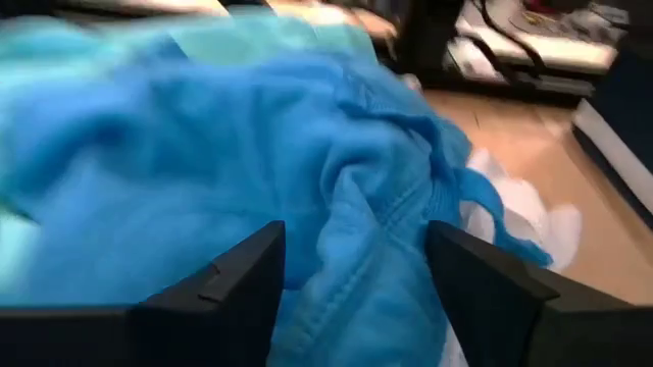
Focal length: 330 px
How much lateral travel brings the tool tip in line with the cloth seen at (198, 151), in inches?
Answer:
It comes to 2.8 inches left.
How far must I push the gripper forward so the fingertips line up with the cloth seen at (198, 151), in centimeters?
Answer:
Approximately 5.4 centimeters.
